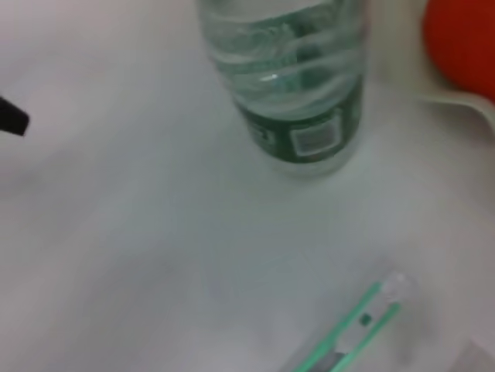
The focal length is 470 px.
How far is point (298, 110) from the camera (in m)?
0.174
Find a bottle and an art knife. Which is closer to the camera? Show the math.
Bottle: pixel (298, 85), depth ≈ 16.2 cm
Art knife: pixel (351, 329), depth ≈ 22.9 cm
Comparison: 16.2 < 22.9
Answer: bottle
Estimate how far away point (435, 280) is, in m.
0.230
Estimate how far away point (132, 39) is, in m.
0.302
